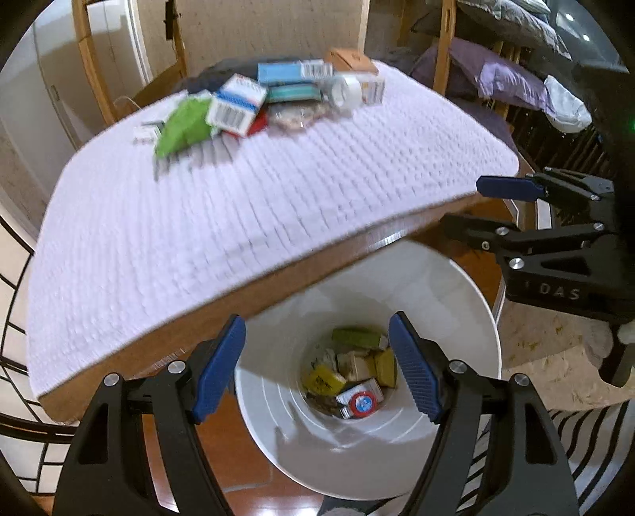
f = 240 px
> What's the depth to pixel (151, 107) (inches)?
12 inches.
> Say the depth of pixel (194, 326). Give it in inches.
5 inches.
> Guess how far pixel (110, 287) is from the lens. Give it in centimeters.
14 centimeters.
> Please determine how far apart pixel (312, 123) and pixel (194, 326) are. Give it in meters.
0.23 meters.
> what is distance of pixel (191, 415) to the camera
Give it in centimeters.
6 centimeters.
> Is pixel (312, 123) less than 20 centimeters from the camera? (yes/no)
No.
